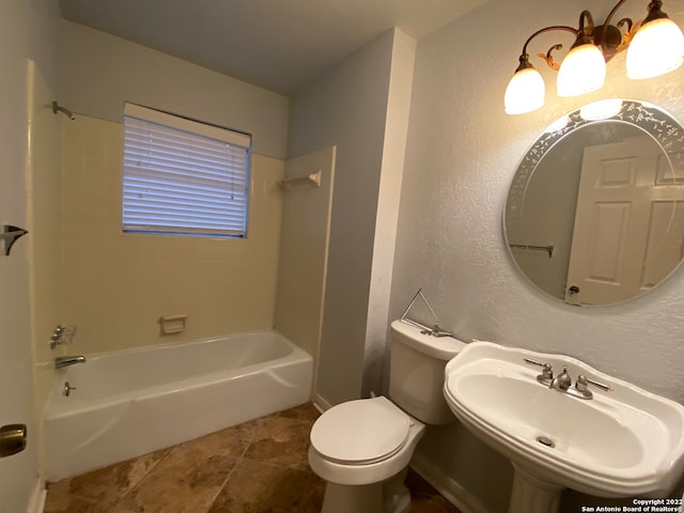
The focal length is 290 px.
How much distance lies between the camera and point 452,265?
1.41 metres

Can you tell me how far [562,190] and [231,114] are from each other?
219 cm

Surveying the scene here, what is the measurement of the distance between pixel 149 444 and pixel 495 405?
1.71 metres

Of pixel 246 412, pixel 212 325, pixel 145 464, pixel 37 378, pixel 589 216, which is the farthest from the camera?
pixel 212 325

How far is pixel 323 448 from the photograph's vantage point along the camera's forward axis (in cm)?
107

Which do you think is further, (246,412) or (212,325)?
(212,325)

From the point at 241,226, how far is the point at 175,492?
5.61 ft

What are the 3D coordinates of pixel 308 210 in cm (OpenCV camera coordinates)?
(-25, -35, 217)

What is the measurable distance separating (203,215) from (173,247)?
12.6 inches

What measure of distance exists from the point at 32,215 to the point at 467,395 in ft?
5.84

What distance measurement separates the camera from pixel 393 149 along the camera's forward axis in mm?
1600

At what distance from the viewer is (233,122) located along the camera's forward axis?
223 centimetres

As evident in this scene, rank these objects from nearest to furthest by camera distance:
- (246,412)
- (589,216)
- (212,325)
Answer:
(589,216) < (246,412) < (212,325)

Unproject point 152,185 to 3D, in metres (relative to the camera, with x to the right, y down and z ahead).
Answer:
(-1.31, -0.49, 2.00)

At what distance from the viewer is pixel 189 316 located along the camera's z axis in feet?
7.19

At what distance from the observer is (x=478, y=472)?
4.26ft

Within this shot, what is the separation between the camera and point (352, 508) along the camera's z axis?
1115mm

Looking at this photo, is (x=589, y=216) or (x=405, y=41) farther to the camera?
(x=405, y=41)

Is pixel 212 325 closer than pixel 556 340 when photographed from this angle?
No

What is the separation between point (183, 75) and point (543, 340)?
2.61m

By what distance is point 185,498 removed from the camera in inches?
51.6

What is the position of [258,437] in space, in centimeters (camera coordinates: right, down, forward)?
(-50, 108, 172)

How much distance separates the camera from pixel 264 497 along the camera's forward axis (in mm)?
1345
